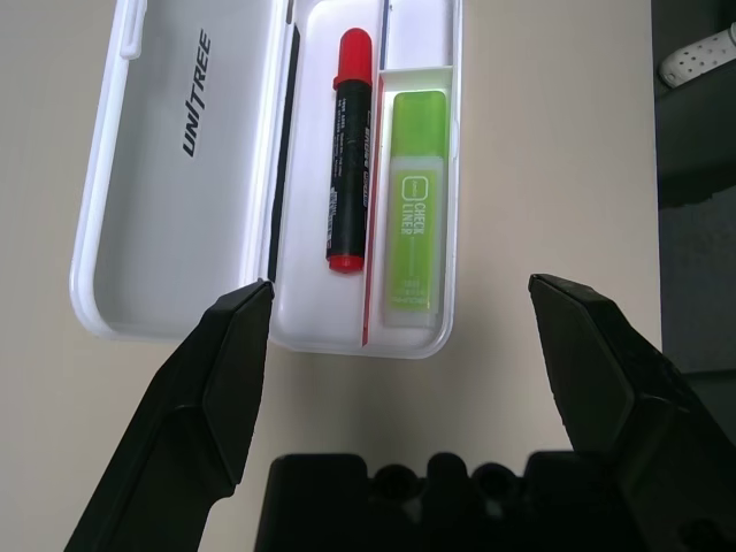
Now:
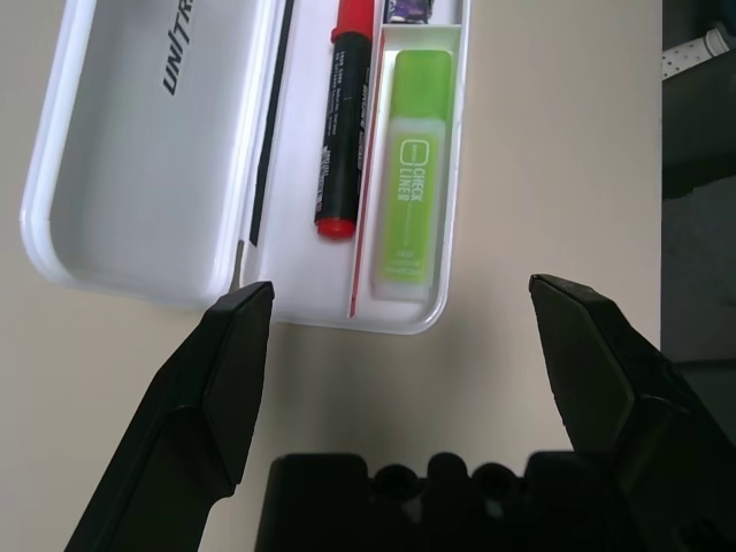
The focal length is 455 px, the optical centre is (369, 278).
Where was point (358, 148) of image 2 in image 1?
[363, 187]
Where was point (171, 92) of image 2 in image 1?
[191, 155]
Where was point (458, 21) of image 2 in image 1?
[450, 60]
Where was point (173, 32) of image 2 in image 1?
[189, 102]
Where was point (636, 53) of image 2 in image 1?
[625, 77]
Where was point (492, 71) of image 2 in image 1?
[486, 105]
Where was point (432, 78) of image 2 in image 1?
[429, 117]
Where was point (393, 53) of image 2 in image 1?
[392, 94]
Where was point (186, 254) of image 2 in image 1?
[210, 296]
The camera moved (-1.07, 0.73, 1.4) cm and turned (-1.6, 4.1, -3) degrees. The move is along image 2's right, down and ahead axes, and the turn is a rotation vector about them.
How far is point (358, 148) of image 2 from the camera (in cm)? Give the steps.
In image 1: (363, 187)
Lens distortion: small
With the camera's turn undone = (363, 187) rotated by (1.6, -4.1, 3) degrees = (335, 172)
Parallax in y = 172 − 148 = 24 px
Pixels from centre = 172 − 278 = -106 px
Depth = (focal length × move down − pixels from centre × move ahead) ÷ parallax = (455 × 0.73 − (-106) × 1.4) ÷ 24 = (332.15 − (-148.4)) ÷ 24 = 480.55 ÷ 24 = 20.0 cm
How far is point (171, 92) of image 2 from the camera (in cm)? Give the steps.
In image 1: (191, 155)
Lens distortion: small
With the camera's turn undone = (191, 155) rotated by (1.6, -4.1, 3) degrees = (158, 127)
Parallax in y = 127 − 92 = 35 px
Pixels from centre = 127 − 278 = -151 px
Depth = (focal length × move down − pixels from centre × move ahead) ÷ parallax = (455 × 0.73 − (-151) × 1.4) ÷ 35 = (332.15 − (-211.4)) ÷ 35 = 543.55 ÷ 35 = 15.5 cm
